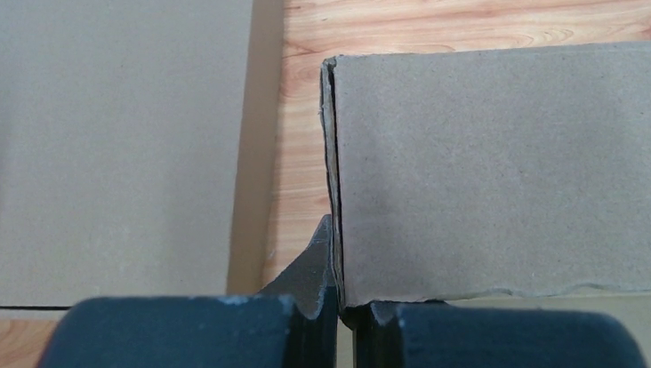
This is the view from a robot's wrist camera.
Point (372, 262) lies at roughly 78 mm from the camera.
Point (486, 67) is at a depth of 91 mm.
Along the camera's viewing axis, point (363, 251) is 79 mm out.
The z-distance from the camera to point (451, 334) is 31 mm.
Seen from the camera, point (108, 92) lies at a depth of 242 mm.
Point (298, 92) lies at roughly 298 mm from the camera.
